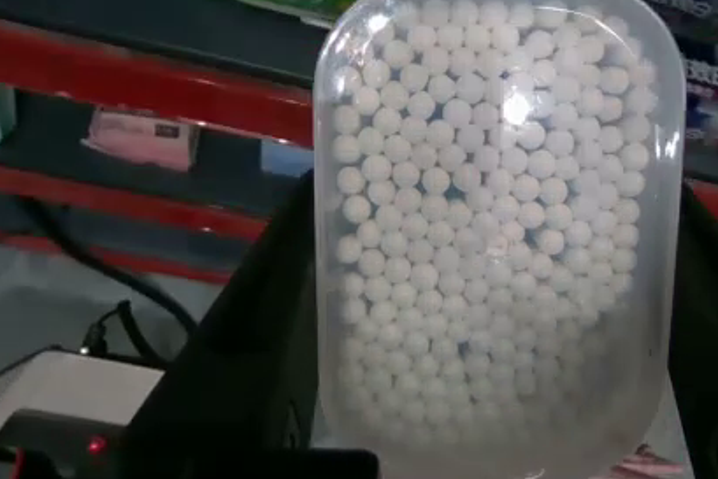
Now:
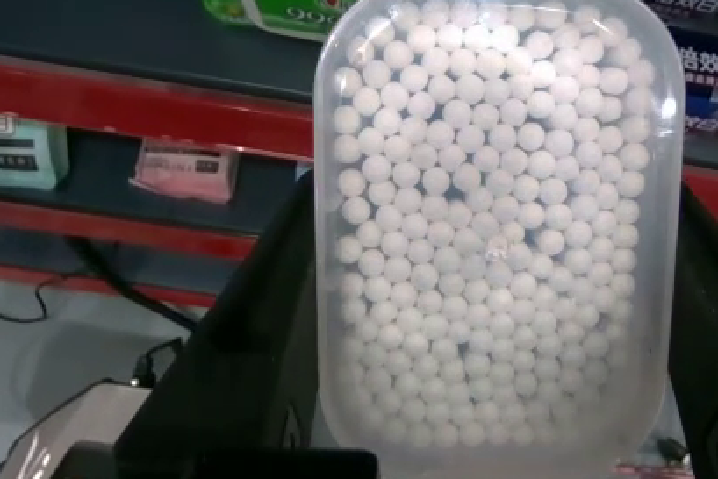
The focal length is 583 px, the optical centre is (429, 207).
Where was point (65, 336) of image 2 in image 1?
[9, 296]
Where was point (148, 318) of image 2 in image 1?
[101, 282]
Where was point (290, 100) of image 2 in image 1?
[260, 77]
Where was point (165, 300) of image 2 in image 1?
[121, 266]
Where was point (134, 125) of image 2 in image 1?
[90, 92]
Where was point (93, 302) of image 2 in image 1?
[41, 262]
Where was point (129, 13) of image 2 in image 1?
out of view
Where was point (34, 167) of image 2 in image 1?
out of view
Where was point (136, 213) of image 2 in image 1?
[88, 175]
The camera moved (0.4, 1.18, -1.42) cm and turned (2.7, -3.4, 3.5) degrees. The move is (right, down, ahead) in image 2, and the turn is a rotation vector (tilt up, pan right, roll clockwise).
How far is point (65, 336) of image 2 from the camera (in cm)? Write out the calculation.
Same point in image 1: (9, 296)
Lens distortion: small
Without the rotation = (9, 296) rotated by (-2.7, 3.4, -3.5) degrees = (63, 344)
Parallax in y = 344 - 336 = 8 px, too small to triangulate
Estimated depth ≈ 126.8 cm
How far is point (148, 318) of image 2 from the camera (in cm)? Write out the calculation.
Same point in image 1: (101, 282)
Lens distortion: small
Without the rotation = (101, 282) rotated by (-2.7, 3.4, -3.5) degrees = (149, 326)
Parallax in y = 326 - 318 = 8 px, too small to triangulate
Estimated depth ≈ 128.6 cm
